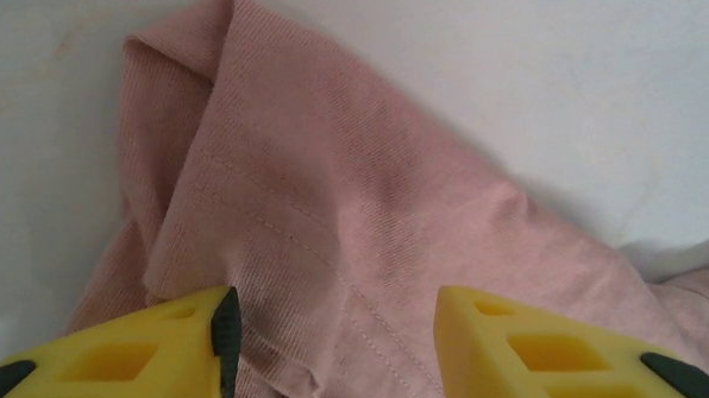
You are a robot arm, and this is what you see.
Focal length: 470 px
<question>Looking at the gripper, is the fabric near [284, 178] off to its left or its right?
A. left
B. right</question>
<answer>A</answer>
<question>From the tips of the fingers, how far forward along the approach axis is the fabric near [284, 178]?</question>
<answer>1.6 centimeters</answer>
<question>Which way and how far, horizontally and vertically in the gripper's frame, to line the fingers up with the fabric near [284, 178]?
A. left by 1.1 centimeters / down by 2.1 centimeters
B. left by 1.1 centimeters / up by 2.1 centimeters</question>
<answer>B</answer>
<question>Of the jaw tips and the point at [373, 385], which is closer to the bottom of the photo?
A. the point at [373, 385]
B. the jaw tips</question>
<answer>A</answer>
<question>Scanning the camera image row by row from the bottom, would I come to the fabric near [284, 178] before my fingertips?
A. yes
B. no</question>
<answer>B</answer>
